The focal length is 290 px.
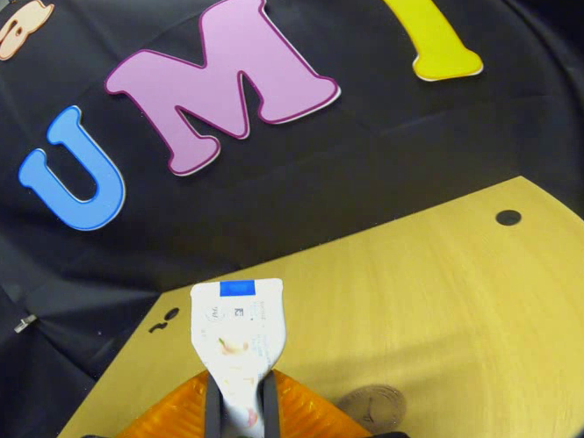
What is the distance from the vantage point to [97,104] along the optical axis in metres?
0.449

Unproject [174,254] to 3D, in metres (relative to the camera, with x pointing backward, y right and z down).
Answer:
(-0.673, -0.304, 0.104)

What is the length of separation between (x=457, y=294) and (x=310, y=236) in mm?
369

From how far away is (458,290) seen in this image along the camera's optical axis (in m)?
0.350

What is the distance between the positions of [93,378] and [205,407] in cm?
114.8

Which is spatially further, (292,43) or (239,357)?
(292,43)

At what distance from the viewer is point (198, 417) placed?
0.252 ft

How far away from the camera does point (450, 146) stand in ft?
1.621

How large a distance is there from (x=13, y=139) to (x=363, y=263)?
920 mm

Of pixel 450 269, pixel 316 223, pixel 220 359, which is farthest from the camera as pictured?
pixel 316 223

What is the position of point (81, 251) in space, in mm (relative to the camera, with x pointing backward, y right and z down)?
(-621, -588, 90)

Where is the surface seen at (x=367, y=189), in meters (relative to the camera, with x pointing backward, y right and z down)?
(-0.567, 0.158, -0.072)

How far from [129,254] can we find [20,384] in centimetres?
75.2

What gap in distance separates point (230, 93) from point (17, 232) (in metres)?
0.803

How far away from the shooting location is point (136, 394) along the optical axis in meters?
0.407

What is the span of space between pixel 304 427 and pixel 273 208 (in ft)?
1.765

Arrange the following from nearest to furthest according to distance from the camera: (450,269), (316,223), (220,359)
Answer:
(220,359), (450,269), (316,223)

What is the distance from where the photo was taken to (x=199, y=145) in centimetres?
51.8

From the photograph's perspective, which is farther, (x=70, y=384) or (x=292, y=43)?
(x=70, y=384)

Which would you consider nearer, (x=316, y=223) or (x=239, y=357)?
(x=239, y=357)

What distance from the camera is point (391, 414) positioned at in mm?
226

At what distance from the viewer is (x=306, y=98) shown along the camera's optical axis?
1.536ft

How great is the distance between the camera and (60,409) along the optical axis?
0.524 meters
